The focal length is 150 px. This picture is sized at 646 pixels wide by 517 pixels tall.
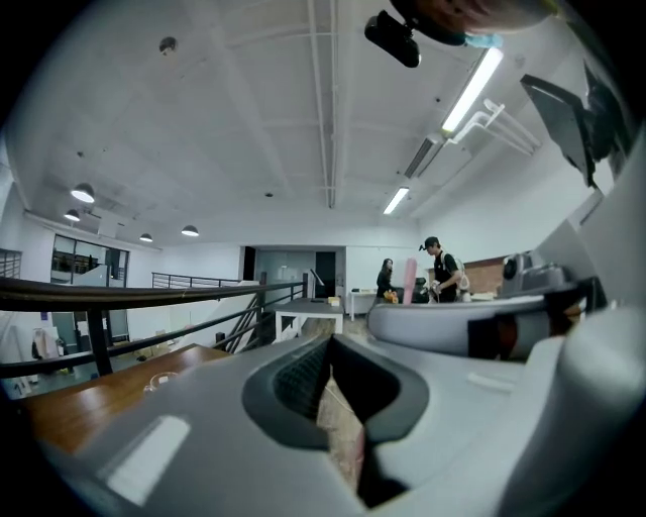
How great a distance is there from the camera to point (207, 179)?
10.062 ft

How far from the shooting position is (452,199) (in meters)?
2.971

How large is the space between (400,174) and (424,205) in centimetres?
145.7

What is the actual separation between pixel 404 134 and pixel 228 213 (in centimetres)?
543.9

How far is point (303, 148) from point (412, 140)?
199.8 centimetres

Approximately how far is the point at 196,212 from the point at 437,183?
699.8 centimetres

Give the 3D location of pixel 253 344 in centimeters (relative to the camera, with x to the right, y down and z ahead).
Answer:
(-73.5, 85.7, 129.3)

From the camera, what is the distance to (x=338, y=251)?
6.270 metres

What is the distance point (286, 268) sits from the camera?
6241 mm

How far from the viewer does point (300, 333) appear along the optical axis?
2.608 metres

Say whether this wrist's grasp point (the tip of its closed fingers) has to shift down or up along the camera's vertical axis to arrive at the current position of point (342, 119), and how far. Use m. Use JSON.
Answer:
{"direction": "up", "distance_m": 2.110}

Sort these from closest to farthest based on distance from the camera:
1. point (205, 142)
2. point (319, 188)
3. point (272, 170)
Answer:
point (205, 142)
point (272, 170)
point (319, 188)

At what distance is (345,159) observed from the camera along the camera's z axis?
8.875ft

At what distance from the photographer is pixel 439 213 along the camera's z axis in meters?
3.526

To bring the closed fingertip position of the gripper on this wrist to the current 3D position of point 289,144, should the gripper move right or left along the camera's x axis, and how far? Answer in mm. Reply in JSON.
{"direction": "left", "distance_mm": 746}

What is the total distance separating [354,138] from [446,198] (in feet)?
9.211

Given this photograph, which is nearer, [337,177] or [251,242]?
[337,177]

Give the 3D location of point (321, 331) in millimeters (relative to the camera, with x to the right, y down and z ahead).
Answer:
(-140, 1497, 2904)

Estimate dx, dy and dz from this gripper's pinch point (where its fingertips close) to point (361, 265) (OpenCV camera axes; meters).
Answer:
(0.992, 0.156, 4.363)

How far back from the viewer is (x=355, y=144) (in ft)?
7.680

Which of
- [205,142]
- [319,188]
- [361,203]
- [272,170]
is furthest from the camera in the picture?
[361,203]

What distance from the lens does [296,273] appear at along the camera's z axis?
20.444ft

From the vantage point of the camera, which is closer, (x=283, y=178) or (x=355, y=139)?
(x=355, y=139)

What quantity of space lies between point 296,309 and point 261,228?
145.15 inches

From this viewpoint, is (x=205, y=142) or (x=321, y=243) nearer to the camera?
(x=205, y=142)

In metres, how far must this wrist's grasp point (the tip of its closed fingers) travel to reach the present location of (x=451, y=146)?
2.575

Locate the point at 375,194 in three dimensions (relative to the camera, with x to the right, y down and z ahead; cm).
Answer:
(130.1, -174.6, 388.2)
